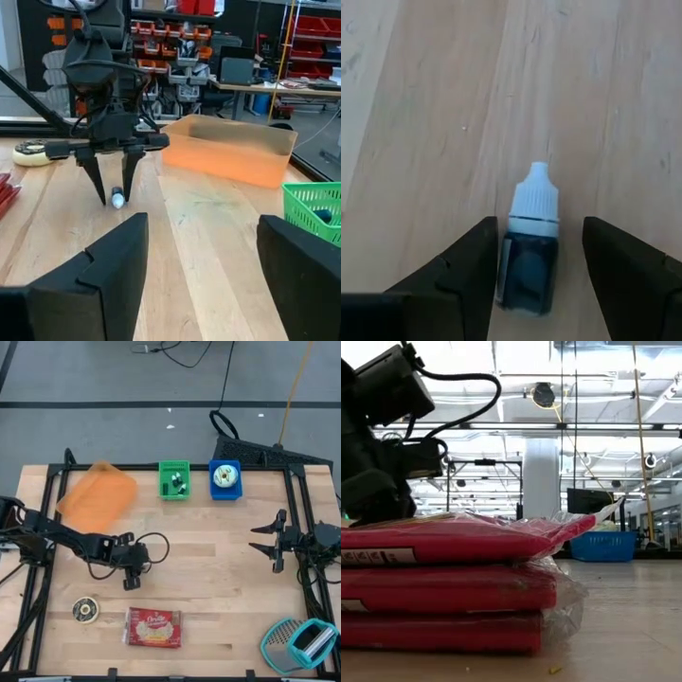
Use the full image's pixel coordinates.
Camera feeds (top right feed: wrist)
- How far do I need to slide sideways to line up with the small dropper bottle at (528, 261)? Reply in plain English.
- 5 millimeters left to line up with the small dropper bottle at (528, 261).
